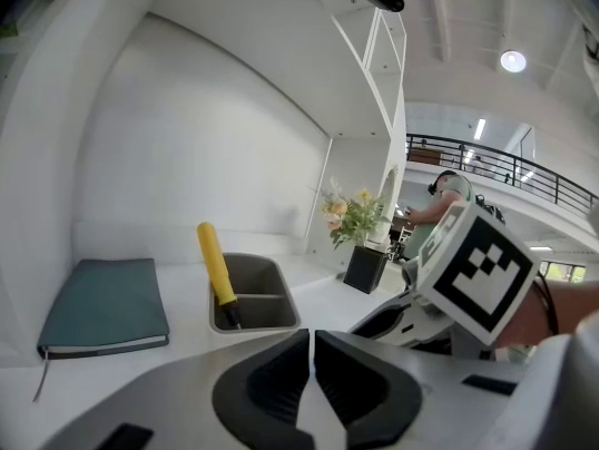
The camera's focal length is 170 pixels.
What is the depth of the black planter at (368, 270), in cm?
48.9
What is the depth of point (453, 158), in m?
3.000
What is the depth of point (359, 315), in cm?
33.4
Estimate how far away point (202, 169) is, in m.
0.319
